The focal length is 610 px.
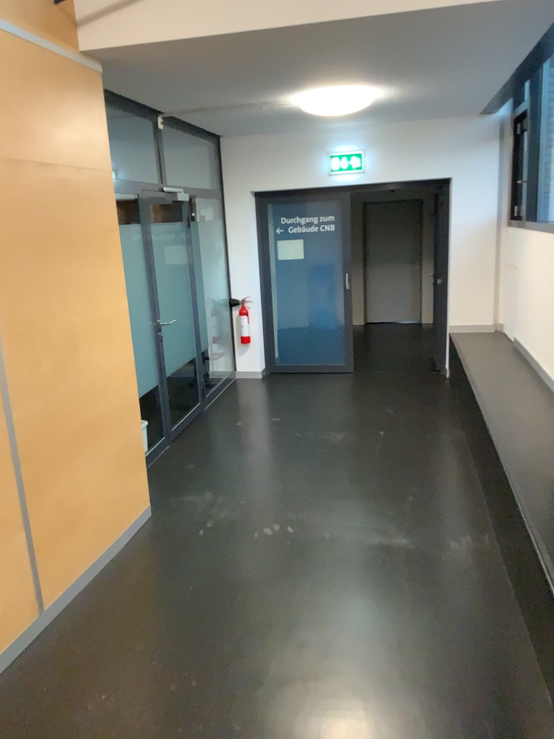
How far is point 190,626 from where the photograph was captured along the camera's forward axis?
2.61 meters

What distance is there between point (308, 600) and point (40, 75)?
260 cm

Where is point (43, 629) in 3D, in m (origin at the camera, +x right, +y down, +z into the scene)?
(-0.99, 1.14, 2.58)

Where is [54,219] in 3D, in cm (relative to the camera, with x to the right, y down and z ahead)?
(-99, -63, 272)

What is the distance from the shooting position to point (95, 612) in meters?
2.74

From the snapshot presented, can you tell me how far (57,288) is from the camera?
2768 millimetres

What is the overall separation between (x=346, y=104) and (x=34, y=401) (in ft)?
10.4

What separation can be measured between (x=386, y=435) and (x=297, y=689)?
2862 millimetres

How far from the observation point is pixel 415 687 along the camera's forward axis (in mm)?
2184

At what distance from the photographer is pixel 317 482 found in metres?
4.11

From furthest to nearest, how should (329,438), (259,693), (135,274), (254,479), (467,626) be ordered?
(329,438) → (135,274) → (254,479) → (467,626) → (259,693)

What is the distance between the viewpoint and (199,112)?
477 cm

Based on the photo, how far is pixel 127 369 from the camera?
3.49 metres

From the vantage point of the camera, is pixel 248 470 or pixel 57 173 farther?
pixel 248 470

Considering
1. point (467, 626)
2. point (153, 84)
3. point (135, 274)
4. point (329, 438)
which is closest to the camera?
point (467, 626)

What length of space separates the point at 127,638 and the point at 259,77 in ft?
10.1

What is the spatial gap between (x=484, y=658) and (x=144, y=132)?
4.07 metres

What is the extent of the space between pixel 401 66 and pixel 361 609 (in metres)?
2.97

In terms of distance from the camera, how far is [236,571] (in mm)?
3055

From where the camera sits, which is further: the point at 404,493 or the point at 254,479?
the point at 254,479

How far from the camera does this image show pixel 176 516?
3.72m

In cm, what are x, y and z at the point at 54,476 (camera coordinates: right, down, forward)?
(-100, 52, 274)

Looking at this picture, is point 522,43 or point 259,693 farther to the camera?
point 522,43
